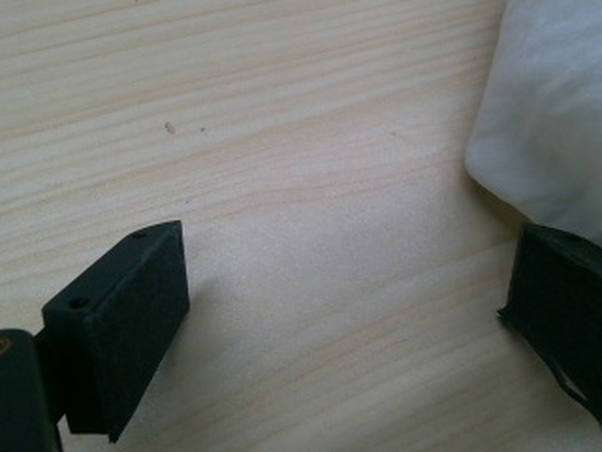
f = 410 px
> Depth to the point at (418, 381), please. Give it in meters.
0.105
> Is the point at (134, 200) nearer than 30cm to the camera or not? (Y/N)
Y.
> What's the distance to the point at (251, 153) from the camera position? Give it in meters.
0.137
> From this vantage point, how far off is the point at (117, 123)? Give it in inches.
5.6
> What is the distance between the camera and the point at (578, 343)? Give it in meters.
0.074
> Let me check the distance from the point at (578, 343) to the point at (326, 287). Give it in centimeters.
6.2
